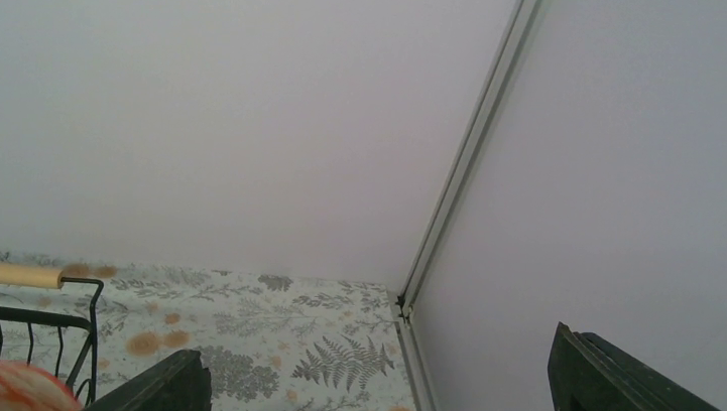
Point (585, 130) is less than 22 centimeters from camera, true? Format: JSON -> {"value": false}
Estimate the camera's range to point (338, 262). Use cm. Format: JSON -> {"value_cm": 75.6}
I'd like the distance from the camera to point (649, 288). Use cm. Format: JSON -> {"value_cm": 34.5}
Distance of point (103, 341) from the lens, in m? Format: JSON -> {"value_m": 0.567}
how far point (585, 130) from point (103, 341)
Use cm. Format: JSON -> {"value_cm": 64.0}
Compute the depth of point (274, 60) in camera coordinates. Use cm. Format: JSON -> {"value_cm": 55.5}
